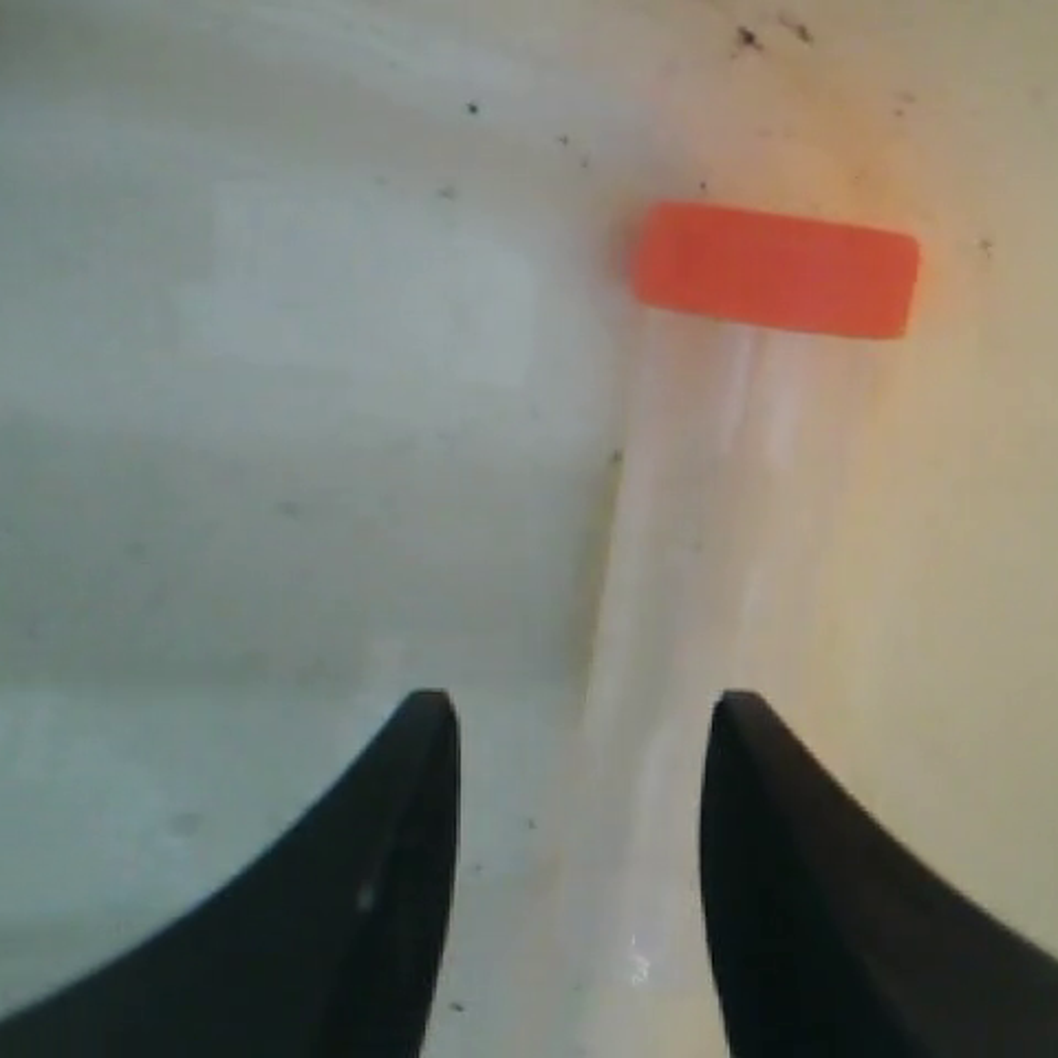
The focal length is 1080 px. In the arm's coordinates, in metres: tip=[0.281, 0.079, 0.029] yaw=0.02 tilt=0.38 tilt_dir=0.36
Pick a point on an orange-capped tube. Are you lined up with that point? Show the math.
Orange-capped tube: pixel (666, 554)
Going straight down, the gripper lands at: (505, 664)
Offset right in the image ≈ 0.023 m
Offset up in the image ≈ 0.014 m
Image right, in the arm's axes = (cos(yaw), sin(yaw)) = (cos(0.02), sin(0.02)) = (1.000, 0.020)
Image up, in the arm's axes = (-sin(yaw), cos(yaw)) = (-0.020, 1.000)
Move = offset right * image right + offset up * image up = 0.023 * (1.000, 0.020) + 0.014 * (-0.020, 1.000) = (0.023, 0.014) m
Goal = tip + move = (0.281, 0.079) + (0.023, 0.014) = (0.304, 0.093) m
Distance to move = sqrt(0.023^2 + 0.014^2) = 0.027 m
Lined up (within 0.02 m)? 0.027 >= 0.02, so no
